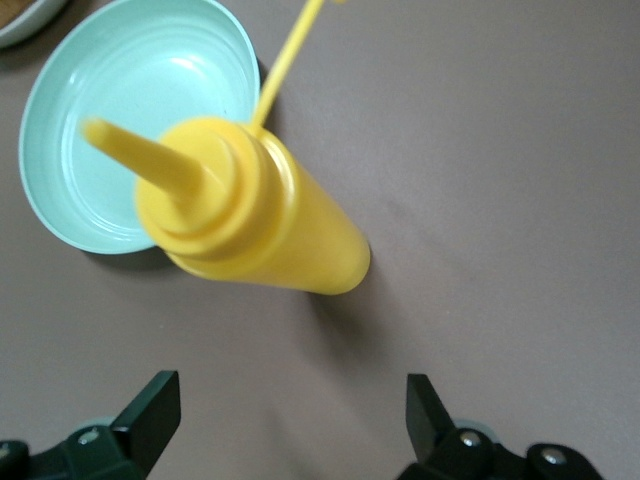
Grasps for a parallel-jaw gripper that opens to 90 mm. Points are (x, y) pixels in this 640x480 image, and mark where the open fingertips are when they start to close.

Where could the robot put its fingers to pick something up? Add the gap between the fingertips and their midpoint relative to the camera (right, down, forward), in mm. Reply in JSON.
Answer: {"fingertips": [[154, 278], [254, 102]], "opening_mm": 51, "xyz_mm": [-30, -13, 97]}

